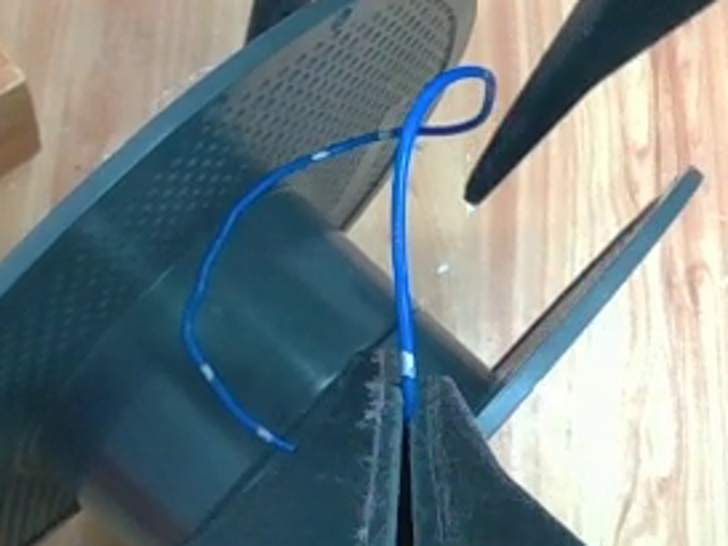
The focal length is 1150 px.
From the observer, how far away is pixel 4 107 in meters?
0.334

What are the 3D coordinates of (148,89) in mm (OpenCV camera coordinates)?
(-72, -62, 387)

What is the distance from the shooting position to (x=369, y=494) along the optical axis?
101 mm

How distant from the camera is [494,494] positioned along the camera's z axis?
0.331ft

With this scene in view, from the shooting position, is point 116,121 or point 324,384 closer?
point 324,384

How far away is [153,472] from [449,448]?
0.369 feet

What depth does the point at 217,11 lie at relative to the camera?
0.400 metres

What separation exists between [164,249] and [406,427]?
90 mm

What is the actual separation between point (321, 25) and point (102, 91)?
0.210 metres

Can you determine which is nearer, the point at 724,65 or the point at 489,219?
the point at 489,219

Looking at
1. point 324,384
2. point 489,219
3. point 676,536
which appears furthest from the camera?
point 489,219

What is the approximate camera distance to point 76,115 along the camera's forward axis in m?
0.379

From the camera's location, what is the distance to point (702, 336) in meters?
0.387

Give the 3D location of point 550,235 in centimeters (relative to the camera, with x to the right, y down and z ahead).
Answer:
(6.4, -1.3, 39.1)

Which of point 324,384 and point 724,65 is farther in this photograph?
point 724,65

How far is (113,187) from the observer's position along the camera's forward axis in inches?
6.76

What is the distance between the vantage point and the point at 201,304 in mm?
207

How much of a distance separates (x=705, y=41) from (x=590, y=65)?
0.260 meters

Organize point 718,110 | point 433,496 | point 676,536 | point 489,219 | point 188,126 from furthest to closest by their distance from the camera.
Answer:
point 718,110, point 489,219, point 676,536, point 188,126, point 433,496

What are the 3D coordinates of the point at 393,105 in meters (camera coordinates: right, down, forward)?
(0.006, -0.035, 0.240)

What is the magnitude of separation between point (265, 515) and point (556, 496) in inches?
10.96

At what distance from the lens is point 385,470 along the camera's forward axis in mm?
108

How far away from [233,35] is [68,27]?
0.181 ft
